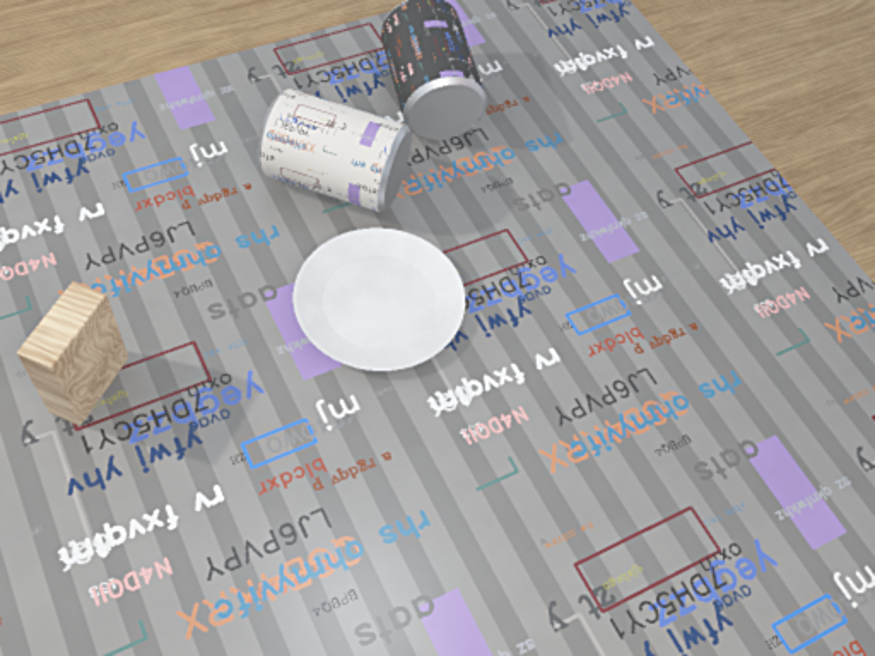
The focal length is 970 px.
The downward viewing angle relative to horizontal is 57 degrees.
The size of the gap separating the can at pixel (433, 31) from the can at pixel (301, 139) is 23 mm.
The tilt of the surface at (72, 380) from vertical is 0 degrees.
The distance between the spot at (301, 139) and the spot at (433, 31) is 163 mm.
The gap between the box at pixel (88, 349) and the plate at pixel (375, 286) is 127 mm.
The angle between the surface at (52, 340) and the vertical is 90 degrees.
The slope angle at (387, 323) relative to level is 0 degrees.
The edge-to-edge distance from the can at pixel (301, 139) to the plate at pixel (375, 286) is 14 mm.
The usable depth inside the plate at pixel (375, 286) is 7 mm.
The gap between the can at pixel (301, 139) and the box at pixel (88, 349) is 186 mm.
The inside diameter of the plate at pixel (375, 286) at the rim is 132 mm.
